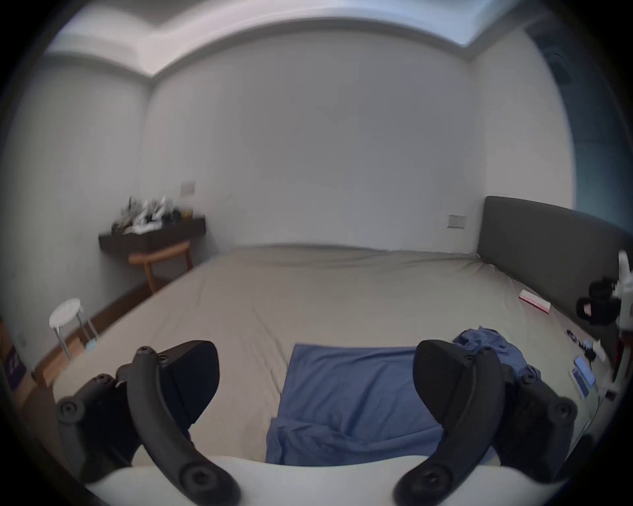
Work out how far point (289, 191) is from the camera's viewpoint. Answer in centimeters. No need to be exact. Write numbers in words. one hundred forty-six centimetres
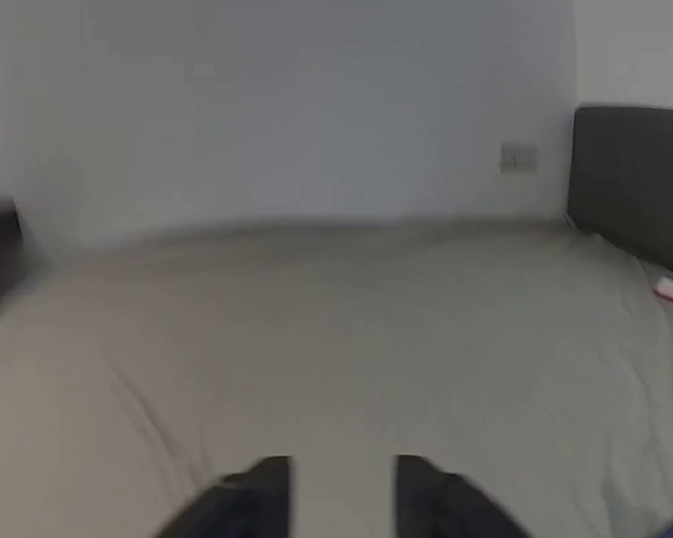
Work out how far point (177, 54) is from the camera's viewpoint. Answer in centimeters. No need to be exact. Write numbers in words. one hundred twenty-three centimetres
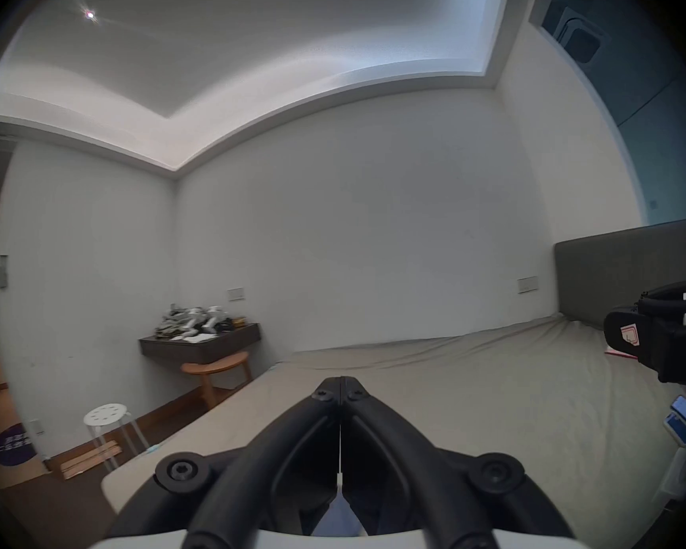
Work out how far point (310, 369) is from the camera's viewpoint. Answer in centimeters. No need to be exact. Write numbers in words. one hundred twenty centimetres
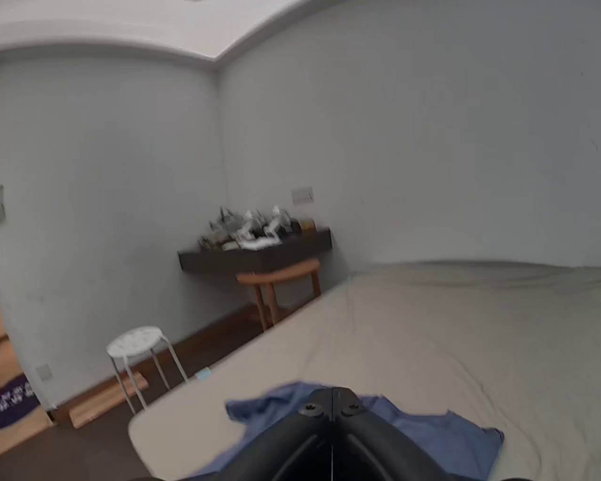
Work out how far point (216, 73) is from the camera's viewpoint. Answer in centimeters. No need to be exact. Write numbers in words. two hundred eighteen centimetres
